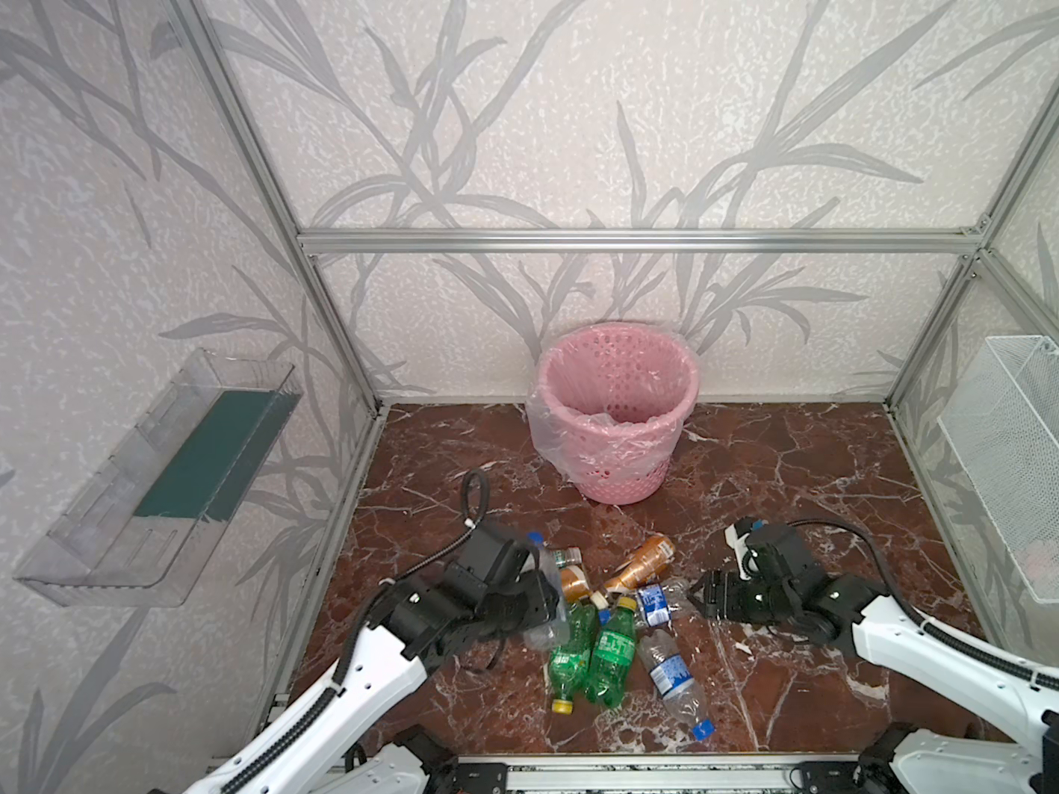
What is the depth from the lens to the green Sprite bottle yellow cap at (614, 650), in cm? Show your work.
Actual span ≈ 16.6 cm
Edges: (604, 705), (624, 594)
Span in the image = √((624 - 604)² + (705 - 594)²) = 113 px
Focal length ≈ 550 px
Distance from the camera = focal length × actual span / span in the image = 550 × 16.6 / 113 = 80.8 cm
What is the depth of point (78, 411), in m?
0.591
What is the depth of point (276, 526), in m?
0.940
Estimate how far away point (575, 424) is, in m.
0.853
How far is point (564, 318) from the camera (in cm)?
112.6
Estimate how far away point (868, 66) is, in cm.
79.4
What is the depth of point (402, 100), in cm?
81.8
